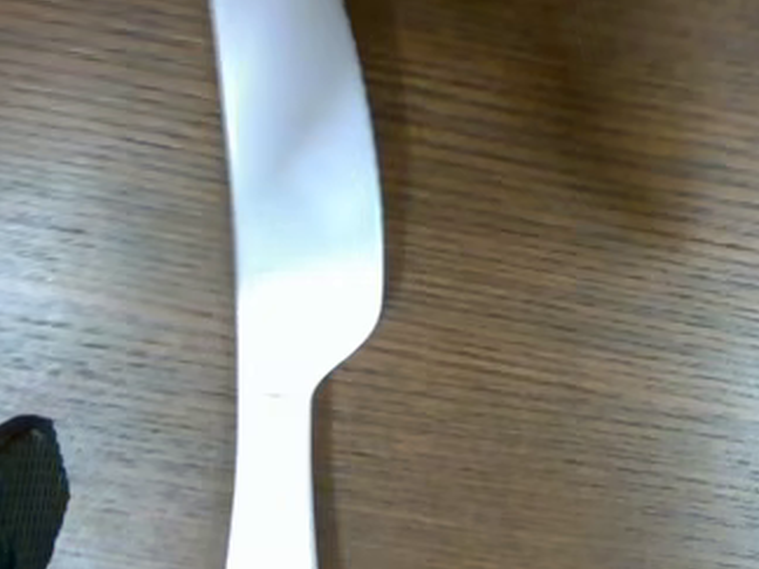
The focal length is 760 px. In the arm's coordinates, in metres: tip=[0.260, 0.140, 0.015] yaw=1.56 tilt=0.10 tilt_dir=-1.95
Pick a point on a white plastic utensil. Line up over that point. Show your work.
White plastic utensil: at (303, 172)
Going straight down, the gripper lands at: (439, 330)
Offset right in the image ≈ -0.019 m
Offset up in the image ≈ 0.027 m
Image right, in the arm's axes = (cos(yaw), sin(yaw)) = (cos(1.56), sin(1.56)) = (0.011, 1.000)
Image up, in the arm's axes = (-sin(yaw), cos(yaw)) = (-1.000, 0.011)
Move = offset right · image right + offset up · image up = -0.019 · (0.011, 1.000) + 0.027 · (-1.000, 0.011) = (-0.027, -0.019) m
Goal = tip + move = (0.260, 0.140) + (-0.027, -0.019) = (0.233, 0.121) m
Length of the move = √((-0.027)² + (-0.019)²) = 0.033 m
Lined up already (within 0.02 m)? 0.033 ≥ 0.02, so no
